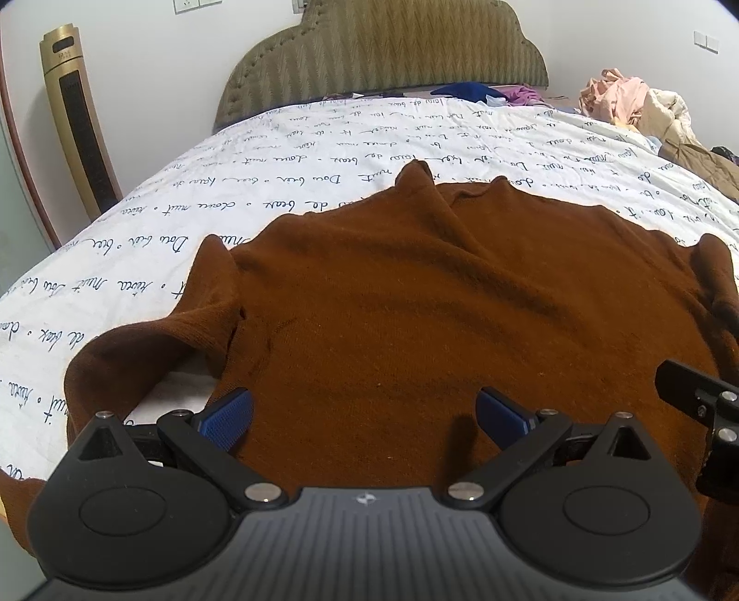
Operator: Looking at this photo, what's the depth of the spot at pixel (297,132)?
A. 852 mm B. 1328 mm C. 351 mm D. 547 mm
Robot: D. 547 mm
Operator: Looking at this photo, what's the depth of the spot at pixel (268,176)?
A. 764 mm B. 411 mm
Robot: B. 411 mm
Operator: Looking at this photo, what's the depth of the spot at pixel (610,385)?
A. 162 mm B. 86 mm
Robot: A. 162 mm
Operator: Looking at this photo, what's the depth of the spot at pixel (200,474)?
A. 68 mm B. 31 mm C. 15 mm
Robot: A. 68 mm
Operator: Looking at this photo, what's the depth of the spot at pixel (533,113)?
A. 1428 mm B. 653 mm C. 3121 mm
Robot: B. 653 mm
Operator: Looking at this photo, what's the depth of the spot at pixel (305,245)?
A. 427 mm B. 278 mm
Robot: B. 278 mm
